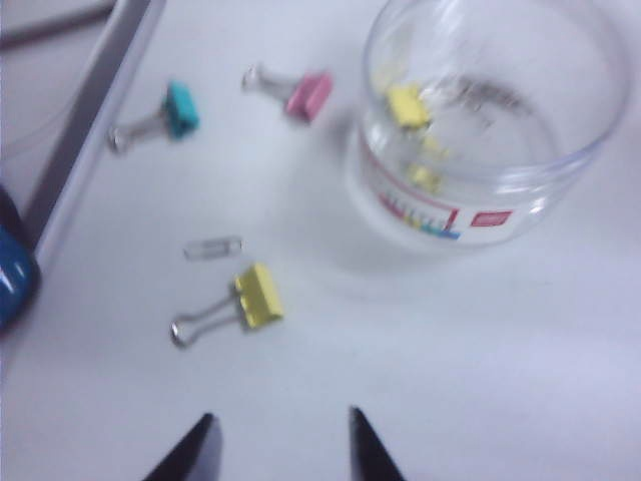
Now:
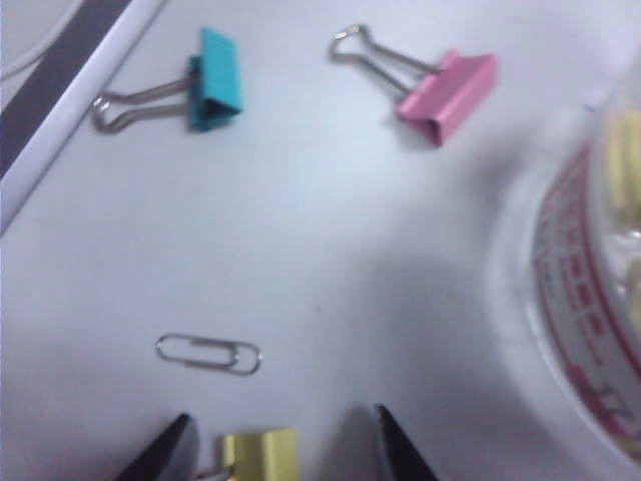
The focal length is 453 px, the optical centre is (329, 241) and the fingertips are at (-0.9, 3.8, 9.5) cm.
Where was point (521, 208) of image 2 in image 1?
[355, 145]
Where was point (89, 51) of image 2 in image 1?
[100, 101]
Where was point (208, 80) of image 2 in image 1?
[179, 108]
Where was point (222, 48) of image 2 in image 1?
[182, 87]
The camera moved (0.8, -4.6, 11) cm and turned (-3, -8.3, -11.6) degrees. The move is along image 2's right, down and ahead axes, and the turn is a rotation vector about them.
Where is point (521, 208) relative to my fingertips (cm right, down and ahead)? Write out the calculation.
Match in image 1: (355, 145)
Lens distortion: small
Corrected for the turn = (355, 145) rotated by (3, 8.3, 11.6) degrees = (444, 132)
Disparity in x = 444 - 521 = -77 px
Pixels from centre = 444 - 329 = 115 px
Depth = (focal length * move right - pixels from centre * move ahead) / disparity = (453 * 0.8 - 115 * 11) / (-77) = (362.4 - 1265) / (-77) = -902.6 / (-77) = 11.7 cm
Right of the camera = (x - centre x) * depth / focal length = (521 - 329) * 11.7 / 453 = 5.0 cm
Down from the camera = (y - centre y) * depth / focal length = (208 - 241) * 11.7 / 453 = -0.9 cm
From the fingertips = (right, down, depth) - fingertips = (5.0, -0.9, 11.7) - (-0.9, 3.8, 9.5) = (5.9, -4.7, 2.2) cm
Between the fingers? no
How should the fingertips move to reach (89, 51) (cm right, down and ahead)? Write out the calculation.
Match in image 1: (100, 101)
Lens distortion: small
Corrected for the turn = (100, 101) rotated by (3, 8.3, 11.6) degrees = (206, 48)
Disparity in x = 206 - 89 = 117 px
Pixels from centre = 206 - 329 = -123 px
Depth = (focal length * move right - pixels from centre * move ahead) / disparity = (453 * 0.8 - (-123) * 11) / 117 = (362.4 - (-1353)) / 117 = 1715.4 / 117 = 14.7 cm
Right of the camera = (x - centre x) * depth / focal length = (89 - 329) * 14.7 / 453 = -7.8 cm
Down from the camera = (y - centre y) * depth / focal length = (51 - 241) * 14.7 / 453 = -6.2 cm
From the fingertips = (right, down, depth) - fingertips = (-7.8, -6.2, 14.7) - (-0.9, 3.8, 9.5) = (-6.9, -10.0, 5.2) cm
Between the fingers? no
